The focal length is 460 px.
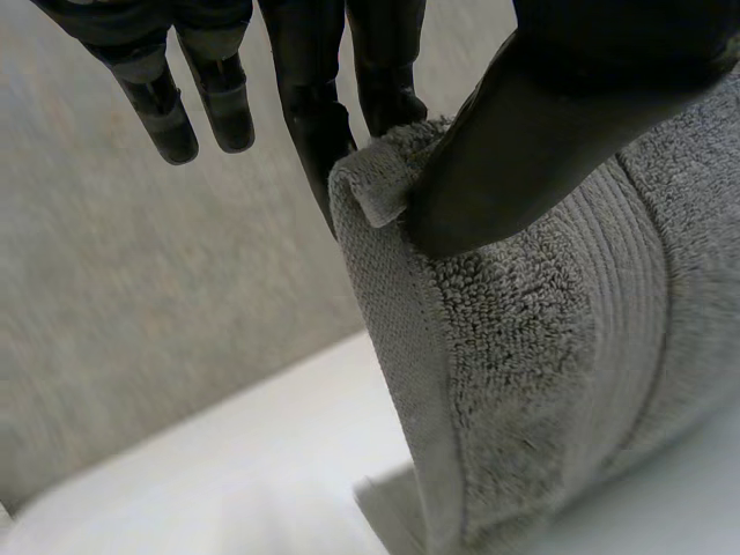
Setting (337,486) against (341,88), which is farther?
(341,88)

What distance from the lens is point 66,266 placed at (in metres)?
0.585

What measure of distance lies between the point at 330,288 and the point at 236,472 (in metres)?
0.333

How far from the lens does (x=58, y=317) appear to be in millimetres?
588

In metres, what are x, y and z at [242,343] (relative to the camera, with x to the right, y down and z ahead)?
(-0.194, 0.095, 0.685)

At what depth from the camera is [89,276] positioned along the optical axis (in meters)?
0.596

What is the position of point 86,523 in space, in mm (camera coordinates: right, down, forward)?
(-300, 255, 473)

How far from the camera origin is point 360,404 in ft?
1.741

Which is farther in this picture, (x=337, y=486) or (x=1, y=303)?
(x=1, y=303)

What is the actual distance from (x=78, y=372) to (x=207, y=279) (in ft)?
0.681

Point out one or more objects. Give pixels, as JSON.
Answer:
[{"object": "towel", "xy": [531, 346]}]

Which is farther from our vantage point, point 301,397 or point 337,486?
point 301,397

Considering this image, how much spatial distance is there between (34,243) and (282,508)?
462 millimetres

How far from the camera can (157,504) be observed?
0.452 meters

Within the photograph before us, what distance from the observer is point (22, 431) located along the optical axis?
1.924 ft

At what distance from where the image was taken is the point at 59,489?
596 millimetres

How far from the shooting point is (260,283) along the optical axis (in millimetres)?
686

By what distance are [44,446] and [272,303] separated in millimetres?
353
